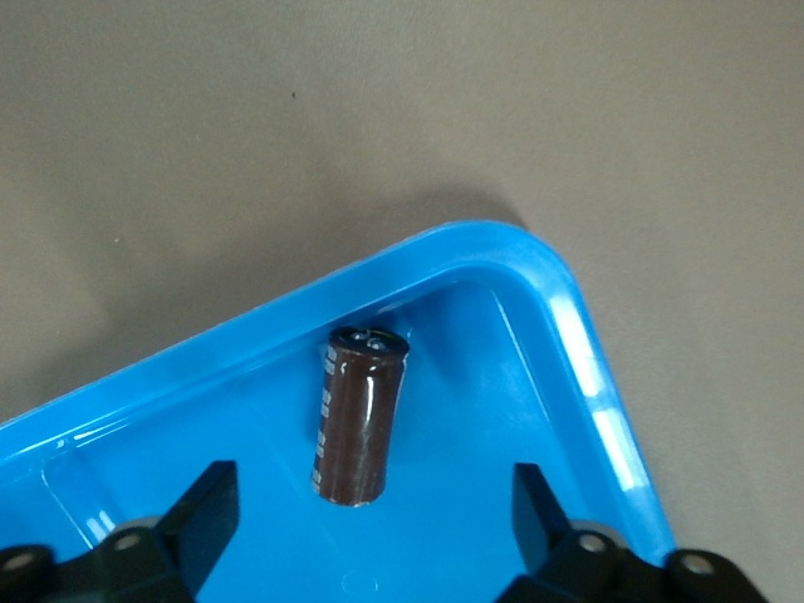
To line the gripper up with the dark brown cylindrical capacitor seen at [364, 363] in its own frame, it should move 4 mm to the left and 43 mm up.
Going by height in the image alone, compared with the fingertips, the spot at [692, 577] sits lower.
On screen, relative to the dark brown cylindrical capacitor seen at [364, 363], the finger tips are lower.
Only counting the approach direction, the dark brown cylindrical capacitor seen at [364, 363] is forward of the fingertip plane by 6 mm.
